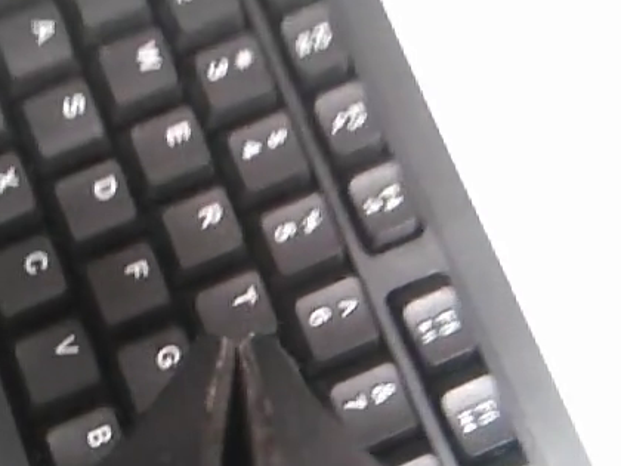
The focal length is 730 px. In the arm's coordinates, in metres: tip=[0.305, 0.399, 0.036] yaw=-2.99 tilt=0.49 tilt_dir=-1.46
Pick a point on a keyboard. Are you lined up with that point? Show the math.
Keyboard: pixel (77, 135)
Spot straight below the gripper: (228, 408)
Gap right in the image ≈ -0.032 m
Gap up in the image ≈ 0.055 m
Image right, in the arm's axes = (cos(yaw), sin(yaw)) = (cos(-2.99), sin(-2.99)) = (-0.989, -0.151)
Image up, in the arm's axes = (-sin(yaw), cos(yaw)) = (0.151, -0.989)
Move = gap right × image right + gap up × image up = -0.032 × (-0.989, -0.151) + 0.055 × (0.151, -0.989) = (0.040, -0.050) m
New position = tip + move = (0.305, 0.399) + (0.040, -0.050) = (0.345, 0.349) m
Length of the move = √(0.040² + (-0.050)²) = 0.064 m
Lined up (within 0.02 m)? 0.064 ≥ 0.02, so no
